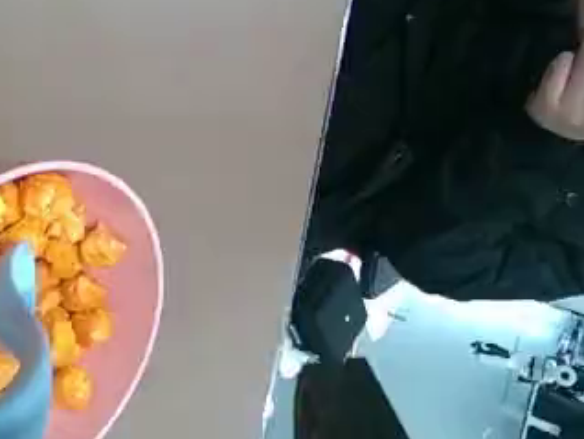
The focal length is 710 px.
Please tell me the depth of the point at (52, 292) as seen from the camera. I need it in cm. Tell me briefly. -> It's 29.0 cm away.
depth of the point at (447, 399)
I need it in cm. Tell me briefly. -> 404.4 cm from the camera.
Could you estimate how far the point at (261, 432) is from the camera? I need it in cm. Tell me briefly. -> 57.3 cm.
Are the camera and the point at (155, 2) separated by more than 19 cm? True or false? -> True
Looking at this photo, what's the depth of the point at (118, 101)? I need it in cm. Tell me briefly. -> Its depth is about 34.1 cm.
